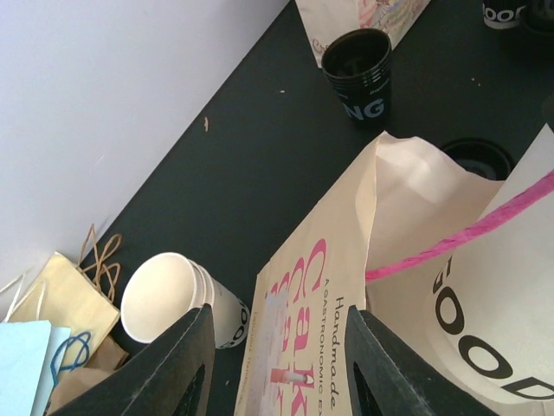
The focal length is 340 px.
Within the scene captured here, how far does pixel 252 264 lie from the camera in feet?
1.539

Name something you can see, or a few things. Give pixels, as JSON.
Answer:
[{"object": "pink handle", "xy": [459, 234]}, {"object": "black cup", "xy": [359, 69]}, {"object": "printed panel", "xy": [320, 312]}]

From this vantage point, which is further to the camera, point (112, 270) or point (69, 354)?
point (112, 270)

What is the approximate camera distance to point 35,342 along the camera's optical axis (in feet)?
1.509

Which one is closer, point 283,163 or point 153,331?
point 153,331

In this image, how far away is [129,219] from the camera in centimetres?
62.1

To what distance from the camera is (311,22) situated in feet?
1.707

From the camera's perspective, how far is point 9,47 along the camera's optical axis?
0.449 meters

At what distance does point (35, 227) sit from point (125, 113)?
9.58 inches

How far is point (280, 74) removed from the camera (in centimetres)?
64.6

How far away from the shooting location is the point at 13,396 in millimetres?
432

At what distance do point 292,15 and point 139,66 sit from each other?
0.353m

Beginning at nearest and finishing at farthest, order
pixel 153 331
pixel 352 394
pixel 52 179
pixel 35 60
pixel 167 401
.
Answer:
pixel 167 401, pixel 352 394, pixel 153 331, pixel 35 60, pixel 52 179

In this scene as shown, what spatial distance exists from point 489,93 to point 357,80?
19.1 centimetres

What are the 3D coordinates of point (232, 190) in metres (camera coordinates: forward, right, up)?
(0.551, -0.074, 0.032)

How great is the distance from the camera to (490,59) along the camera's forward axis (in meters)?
0.477

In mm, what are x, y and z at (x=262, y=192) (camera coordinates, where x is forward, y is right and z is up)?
(524, -24, 26)

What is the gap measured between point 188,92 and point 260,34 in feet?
0.731
